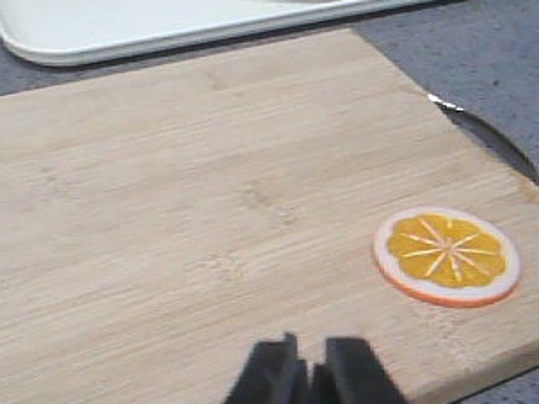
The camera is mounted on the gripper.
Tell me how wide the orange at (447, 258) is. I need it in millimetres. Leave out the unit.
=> 58
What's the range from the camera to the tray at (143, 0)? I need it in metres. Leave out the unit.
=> 0.543
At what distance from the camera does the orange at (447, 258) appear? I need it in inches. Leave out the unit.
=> 13.5
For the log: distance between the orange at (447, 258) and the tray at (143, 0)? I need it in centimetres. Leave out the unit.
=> 29.4
